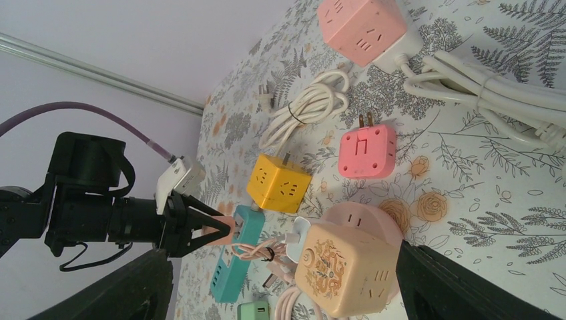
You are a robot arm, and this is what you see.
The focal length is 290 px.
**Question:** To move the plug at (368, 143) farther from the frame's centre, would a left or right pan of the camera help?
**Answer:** left

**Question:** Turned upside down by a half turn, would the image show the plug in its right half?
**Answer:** no

